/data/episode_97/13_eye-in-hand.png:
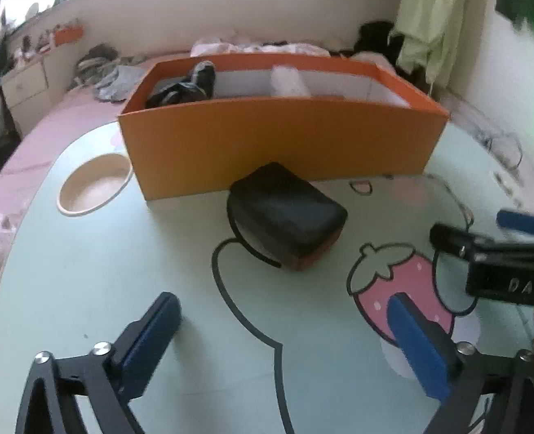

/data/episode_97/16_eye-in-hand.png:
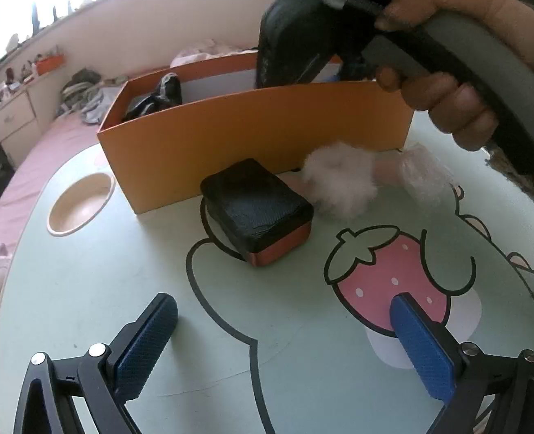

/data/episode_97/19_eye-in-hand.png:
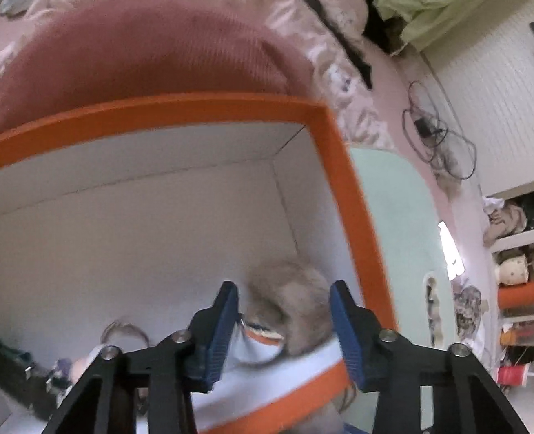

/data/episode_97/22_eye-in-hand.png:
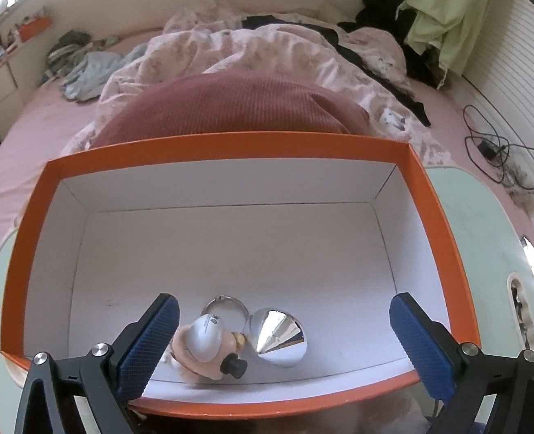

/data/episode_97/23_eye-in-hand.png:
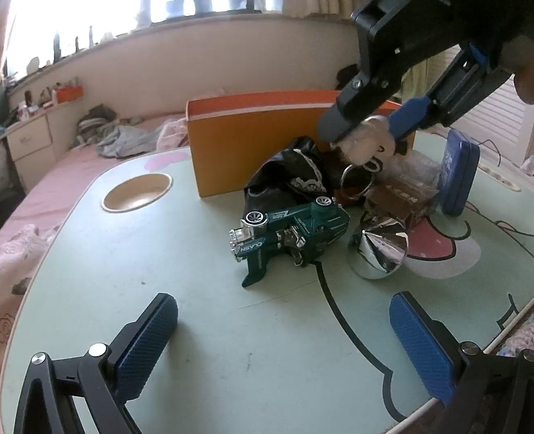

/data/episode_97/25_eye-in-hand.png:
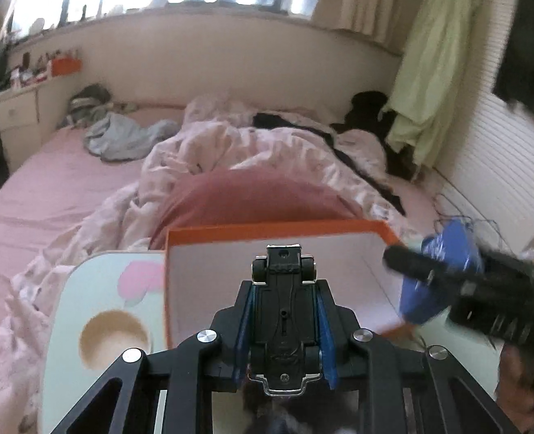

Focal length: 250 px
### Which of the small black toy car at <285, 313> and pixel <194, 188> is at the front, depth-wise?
the small black toy car at <285, 313>

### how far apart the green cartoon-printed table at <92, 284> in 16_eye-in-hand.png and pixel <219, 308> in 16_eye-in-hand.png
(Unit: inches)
3.3 inches

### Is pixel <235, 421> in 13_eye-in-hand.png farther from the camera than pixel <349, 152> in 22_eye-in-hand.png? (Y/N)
N

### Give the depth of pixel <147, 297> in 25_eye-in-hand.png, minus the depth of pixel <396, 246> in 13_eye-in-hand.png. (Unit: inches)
3.2 inches

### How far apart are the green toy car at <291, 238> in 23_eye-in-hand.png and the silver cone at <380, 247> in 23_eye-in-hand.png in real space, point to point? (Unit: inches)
1.8 inches

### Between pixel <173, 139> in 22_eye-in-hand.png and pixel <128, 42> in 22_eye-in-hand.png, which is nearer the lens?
pixel <173, 139> in 22_eye-in-hand.png

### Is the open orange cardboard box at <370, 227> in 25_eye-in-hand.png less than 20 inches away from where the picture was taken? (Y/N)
Y

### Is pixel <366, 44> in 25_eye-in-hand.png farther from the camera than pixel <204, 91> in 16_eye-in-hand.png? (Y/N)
Y

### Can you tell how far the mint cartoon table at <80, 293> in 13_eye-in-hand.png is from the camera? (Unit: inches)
4.4 inches

